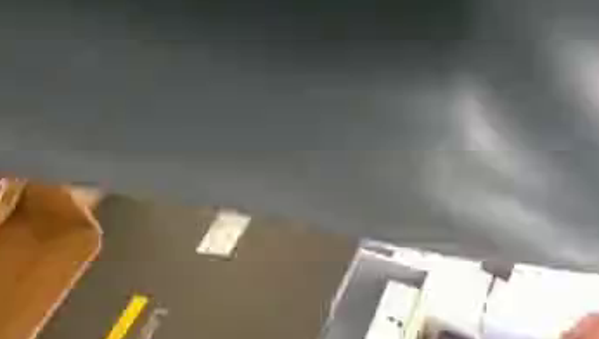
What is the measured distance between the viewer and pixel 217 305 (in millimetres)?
494

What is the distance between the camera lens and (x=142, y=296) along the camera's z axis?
0.524 metres

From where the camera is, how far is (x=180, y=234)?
22.32 inches

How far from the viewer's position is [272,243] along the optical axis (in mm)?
526
